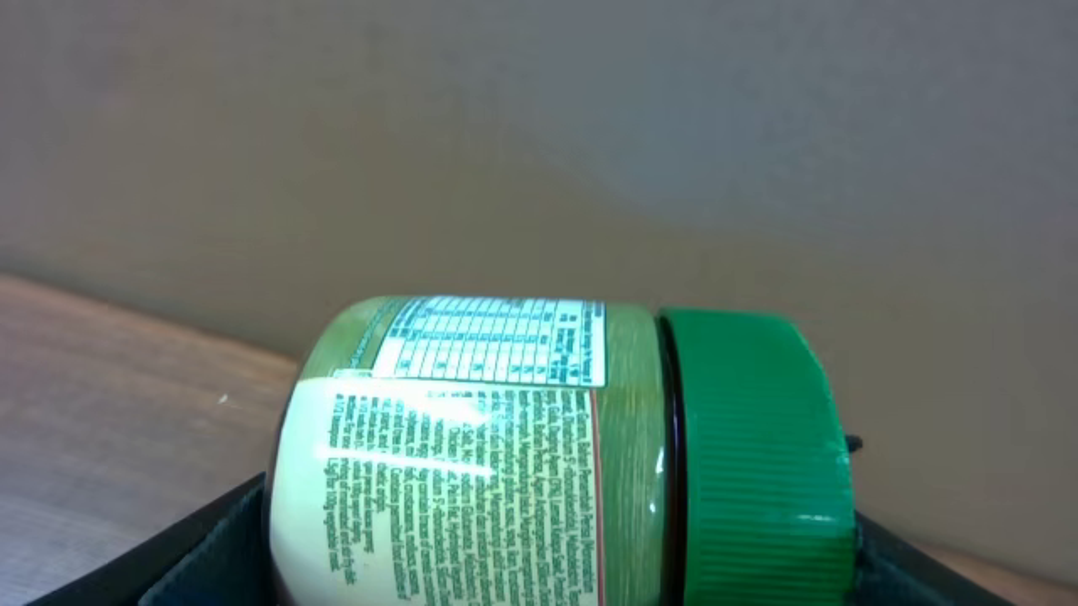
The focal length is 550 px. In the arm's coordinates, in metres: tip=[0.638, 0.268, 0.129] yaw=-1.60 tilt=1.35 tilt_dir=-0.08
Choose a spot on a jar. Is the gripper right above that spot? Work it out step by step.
Jar: at (548, 451)
Going straight down, the gripper lands at: (532, 502)
Offset right in the image ~ -0.004 m
Offset up in the image ~ -0.009 m (measured in the arm's xy plane; from this camera angle, the point appears above the landing spot)
Image right, in the arm's axes = (cos(yaw), sin(yaw)) = (cos(-1.60), sin(-1.60)) = (-0.029, -1.000)
Image up, in the arm's axes = (-sin(yaw), cos(yaw)) = (1.000, -0.029)
Move = offset right * image right + offset up * image up = -0.004 * (-0.029, -1.000) + (-0.009) * (1.000, -0.029) = (-0.009, 0.004) m
Target = tip + move = (0.638, 0.268) + (-0.009, 0.004) = (0.629, 0.272) m
Length of the move = sqrt((-0.009)**2 + 0.004**2) = 0.010 m
Lined up (within 0.02 m)? 0.010 < 0.02, so yes
